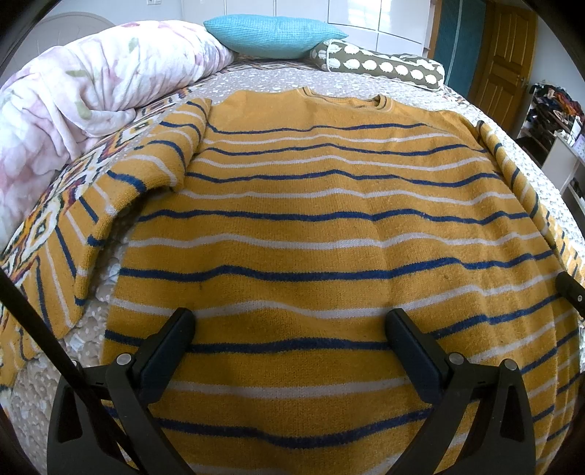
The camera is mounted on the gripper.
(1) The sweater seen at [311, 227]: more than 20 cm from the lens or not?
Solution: No.
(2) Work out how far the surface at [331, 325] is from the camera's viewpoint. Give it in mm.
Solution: It's roughly 97 mm from the lens.
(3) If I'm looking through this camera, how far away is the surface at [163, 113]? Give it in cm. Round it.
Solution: Its depth is about 31 cm.
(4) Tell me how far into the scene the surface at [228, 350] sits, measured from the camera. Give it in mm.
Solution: Estimated at 88 mm.
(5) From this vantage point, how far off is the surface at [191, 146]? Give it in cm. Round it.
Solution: It's 16 cm away.
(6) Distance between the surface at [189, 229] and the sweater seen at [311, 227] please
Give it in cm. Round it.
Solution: 7 cm
